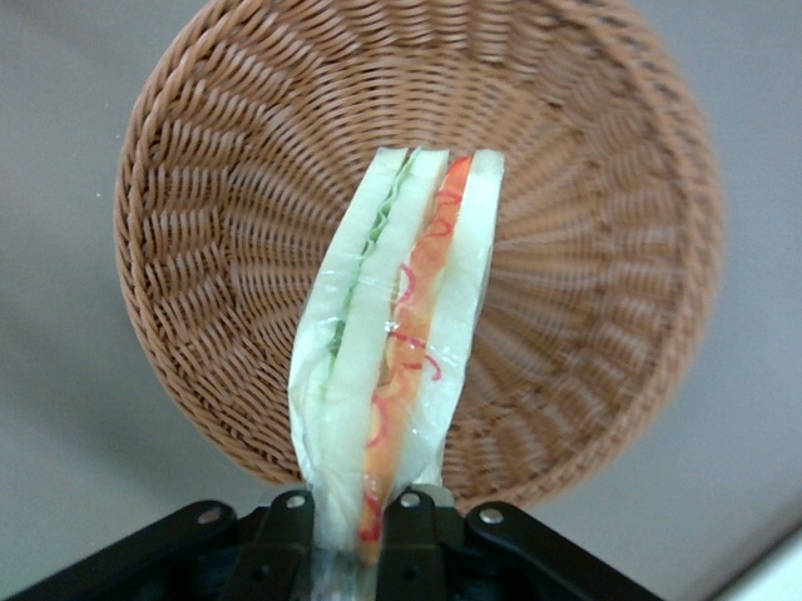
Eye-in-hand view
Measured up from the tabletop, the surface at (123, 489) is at 0.000 m.
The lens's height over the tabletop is 0.282 m.
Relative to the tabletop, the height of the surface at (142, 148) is 0.055 m.
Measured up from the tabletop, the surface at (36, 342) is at 0.000 m.
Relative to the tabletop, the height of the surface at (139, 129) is 0.052 m.
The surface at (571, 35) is 0.046 m above the tabletop.
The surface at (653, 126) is 0.050 m above the tabletop.
